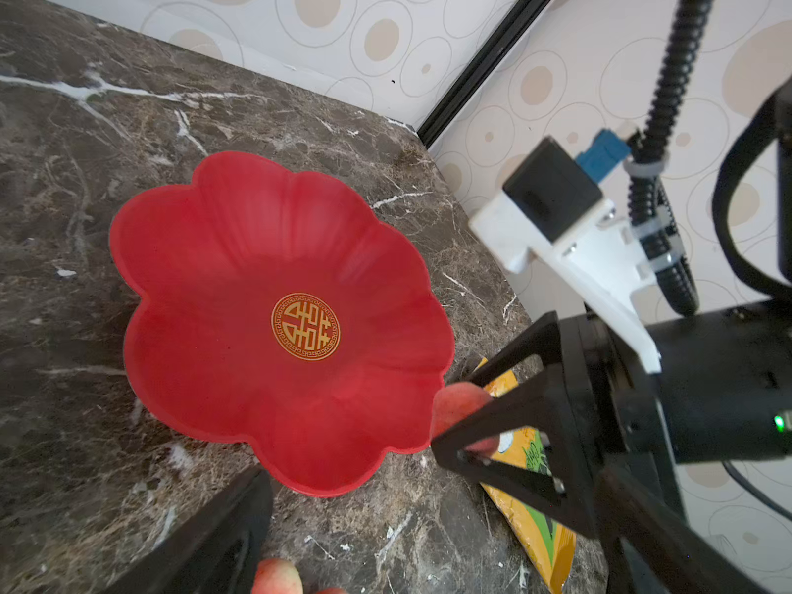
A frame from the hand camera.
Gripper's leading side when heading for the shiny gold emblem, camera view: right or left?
left

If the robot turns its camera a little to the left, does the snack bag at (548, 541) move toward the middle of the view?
no

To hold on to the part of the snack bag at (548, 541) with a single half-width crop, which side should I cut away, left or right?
left

